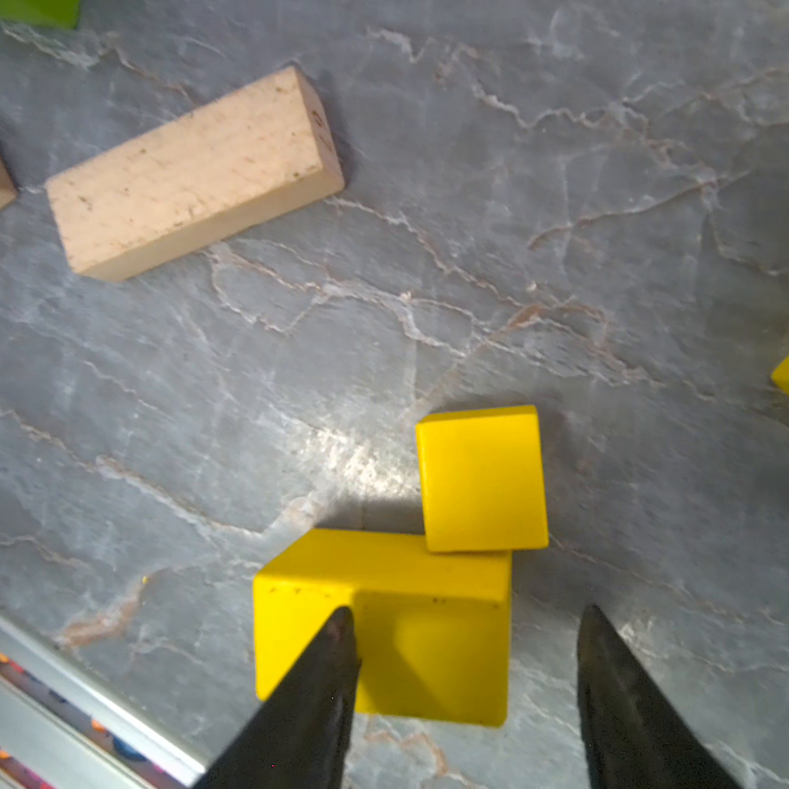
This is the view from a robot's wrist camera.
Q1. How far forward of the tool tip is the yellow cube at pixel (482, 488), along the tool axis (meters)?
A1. ~0.020 meters

